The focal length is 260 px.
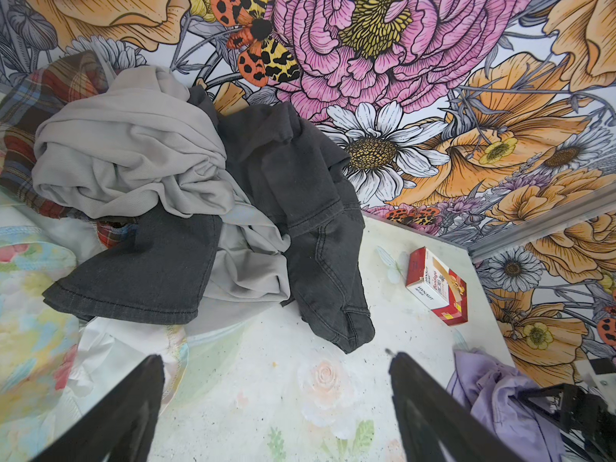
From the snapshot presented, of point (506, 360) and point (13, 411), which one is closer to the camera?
point (13, 411)

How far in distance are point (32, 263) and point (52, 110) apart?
0.610 feet

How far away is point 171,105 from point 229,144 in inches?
3.99

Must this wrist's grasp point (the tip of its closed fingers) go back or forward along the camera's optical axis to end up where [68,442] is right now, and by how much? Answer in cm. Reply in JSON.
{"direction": "back", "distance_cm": 4.0}

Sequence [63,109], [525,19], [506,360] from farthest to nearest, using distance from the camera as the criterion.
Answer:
[506,360], [525,19], [63,109]

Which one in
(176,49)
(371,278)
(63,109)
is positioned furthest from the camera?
(371,278)

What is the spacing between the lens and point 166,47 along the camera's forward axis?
13.12 inches

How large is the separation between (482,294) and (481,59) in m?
0.588

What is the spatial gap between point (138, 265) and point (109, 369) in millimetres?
117

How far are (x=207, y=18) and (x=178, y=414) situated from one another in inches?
17.74

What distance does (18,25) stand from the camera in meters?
0.287

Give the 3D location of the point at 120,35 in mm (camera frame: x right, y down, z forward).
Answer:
(-252, -245, 313)

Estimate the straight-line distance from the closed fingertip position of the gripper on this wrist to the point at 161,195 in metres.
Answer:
0.215

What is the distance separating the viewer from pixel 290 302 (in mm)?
422

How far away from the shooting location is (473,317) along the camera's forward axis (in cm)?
70.2

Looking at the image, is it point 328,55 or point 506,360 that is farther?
point 506,360

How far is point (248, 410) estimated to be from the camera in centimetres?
32.4

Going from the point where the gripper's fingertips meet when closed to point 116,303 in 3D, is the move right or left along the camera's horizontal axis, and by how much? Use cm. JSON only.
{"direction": "left", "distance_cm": 18.0}

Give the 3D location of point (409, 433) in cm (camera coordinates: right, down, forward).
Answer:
(3.2, 6.1, 8.9)

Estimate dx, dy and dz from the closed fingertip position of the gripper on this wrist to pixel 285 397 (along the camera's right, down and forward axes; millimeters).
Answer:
(-21, 163, 262)

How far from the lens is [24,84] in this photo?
0.914ft

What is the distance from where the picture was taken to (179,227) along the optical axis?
0.262 metres

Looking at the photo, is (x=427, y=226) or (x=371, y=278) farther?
(x=427, y=226)

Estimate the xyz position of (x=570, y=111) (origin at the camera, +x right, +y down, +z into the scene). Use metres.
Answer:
(0.447, -0.193, 0.495)

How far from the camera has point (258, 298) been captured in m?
0.371

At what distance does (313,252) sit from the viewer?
1.229 ft

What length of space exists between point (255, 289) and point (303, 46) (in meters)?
0.320
